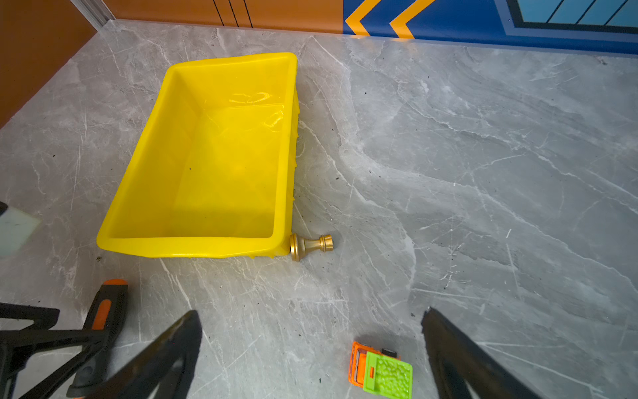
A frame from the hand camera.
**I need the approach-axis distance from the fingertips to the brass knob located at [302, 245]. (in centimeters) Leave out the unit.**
12.9

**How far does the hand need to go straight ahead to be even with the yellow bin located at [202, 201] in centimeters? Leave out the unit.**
20.2

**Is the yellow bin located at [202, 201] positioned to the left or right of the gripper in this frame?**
left

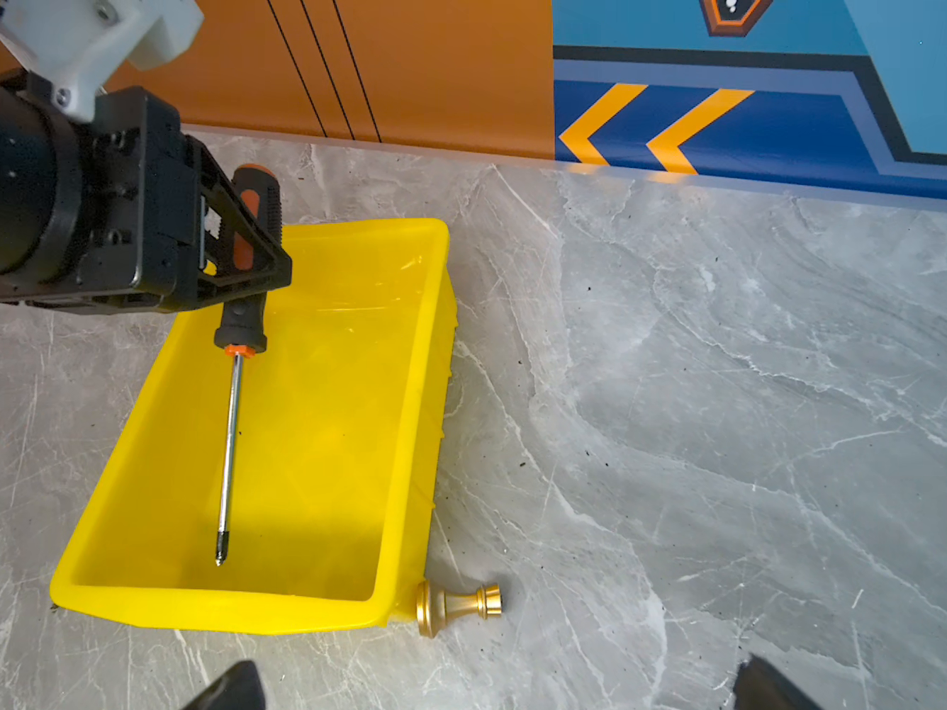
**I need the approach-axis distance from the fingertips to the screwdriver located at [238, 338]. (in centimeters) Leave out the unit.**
17.8

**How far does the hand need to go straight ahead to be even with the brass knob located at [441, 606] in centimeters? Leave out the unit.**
12.6

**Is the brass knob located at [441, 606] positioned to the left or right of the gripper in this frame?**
left

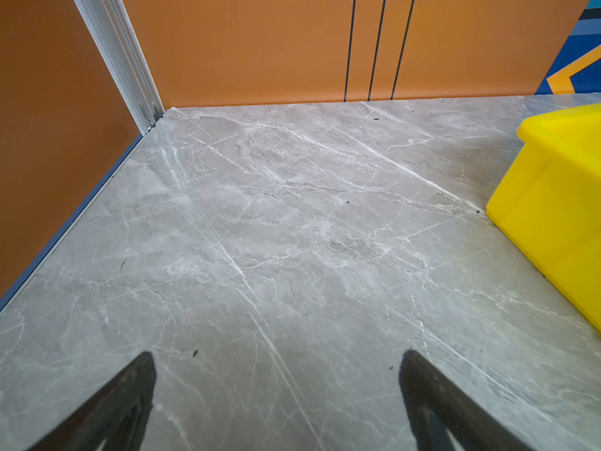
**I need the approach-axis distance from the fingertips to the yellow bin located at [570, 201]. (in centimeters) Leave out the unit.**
7.9

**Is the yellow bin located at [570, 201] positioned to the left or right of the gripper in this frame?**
right

